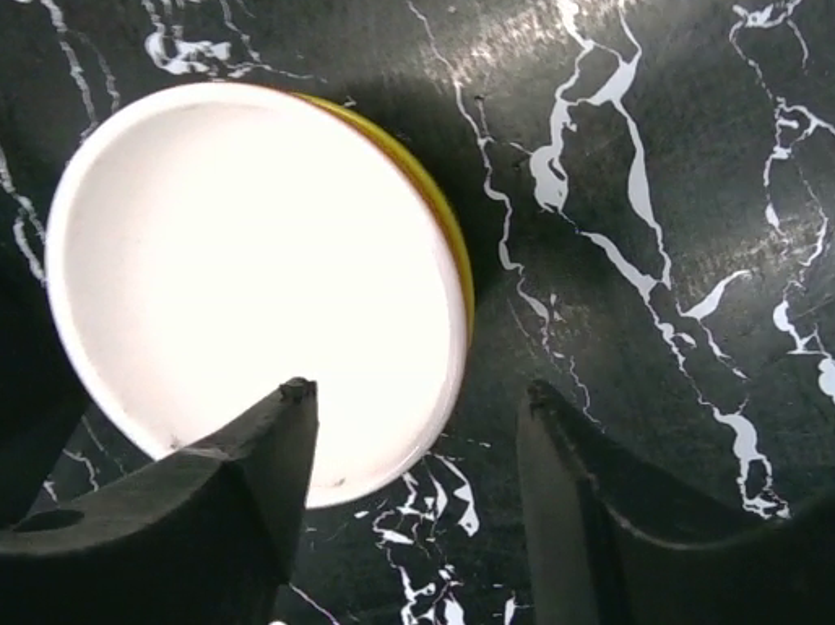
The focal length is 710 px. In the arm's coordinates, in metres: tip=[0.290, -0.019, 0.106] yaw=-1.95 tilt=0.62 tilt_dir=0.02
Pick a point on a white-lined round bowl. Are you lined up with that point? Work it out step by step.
White-lined round bowl: at (254, 270)
Going straight down, the gripper lands at: (433, 366)
Offset right in the picture ≈ -0.049 m
Offset up in the picture ≈ 0.018 m
Picture right, in the arm's axes = (cos(yaw), sin(yaw)) = (cos(-1.95), sin(-1.95)) = (-0.370, -0.929)
Picture up, in the arm's axes = (-sin(yaw), cos(yaw)) = (0.929, -0.370)
Move = offset right × picture right + offset up × picture up = -0.049 × (-0.370, -0.929) + 0.018 × (0.929, -0.370) = (0.035, 0.039) m
Target = tip + move = (0.290, -0.019) + (0.035, 0.039) = (0.325, 0.020) m
Distance to move = √(0.035² + 0.039²) = 0.052 m
Lined up (within 0.02 m)? 0.052 ≥ 0.02, so no
